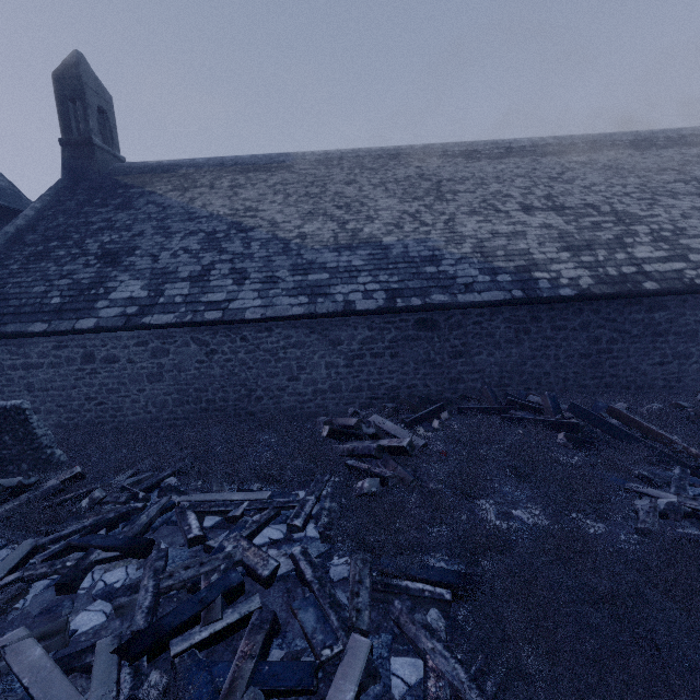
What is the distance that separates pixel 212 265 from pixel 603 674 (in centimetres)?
1019

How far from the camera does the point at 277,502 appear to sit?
205 inches

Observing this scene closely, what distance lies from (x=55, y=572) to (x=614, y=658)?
564 centimetres

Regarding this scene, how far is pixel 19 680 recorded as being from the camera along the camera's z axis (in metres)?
2.84

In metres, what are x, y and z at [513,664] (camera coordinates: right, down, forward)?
(1.21, 2.33, 2.60)

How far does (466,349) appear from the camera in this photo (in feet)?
28.5

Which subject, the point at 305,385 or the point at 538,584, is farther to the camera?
the point at 305,385

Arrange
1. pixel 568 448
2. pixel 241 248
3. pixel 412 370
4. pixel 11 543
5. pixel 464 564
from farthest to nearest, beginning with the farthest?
pixel 241 248, pixel 412 370, pixel 568 448, pixel 11 543, pixel 464 564

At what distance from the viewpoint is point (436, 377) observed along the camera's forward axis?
877 cm

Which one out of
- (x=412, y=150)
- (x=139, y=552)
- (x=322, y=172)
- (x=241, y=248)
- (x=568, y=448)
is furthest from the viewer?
(x=412, y=150)

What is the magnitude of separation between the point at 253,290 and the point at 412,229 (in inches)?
196

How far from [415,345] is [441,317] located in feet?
3.02

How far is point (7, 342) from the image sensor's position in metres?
8.59

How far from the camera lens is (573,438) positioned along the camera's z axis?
630 cm

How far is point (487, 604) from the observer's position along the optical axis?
10.3ft

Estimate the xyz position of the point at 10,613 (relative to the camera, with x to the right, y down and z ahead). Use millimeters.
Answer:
(-3557, 2755, 3666)

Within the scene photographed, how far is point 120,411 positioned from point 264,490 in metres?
5.56

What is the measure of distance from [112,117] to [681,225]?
67.7ft

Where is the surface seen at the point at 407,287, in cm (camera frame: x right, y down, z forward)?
(144, -158, 877)

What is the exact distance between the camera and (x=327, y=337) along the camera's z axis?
861 centimetres

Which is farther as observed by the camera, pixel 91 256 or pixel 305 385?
pixel 91 256

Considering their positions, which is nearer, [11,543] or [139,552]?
[139,552]

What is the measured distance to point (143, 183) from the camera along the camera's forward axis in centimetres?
1283
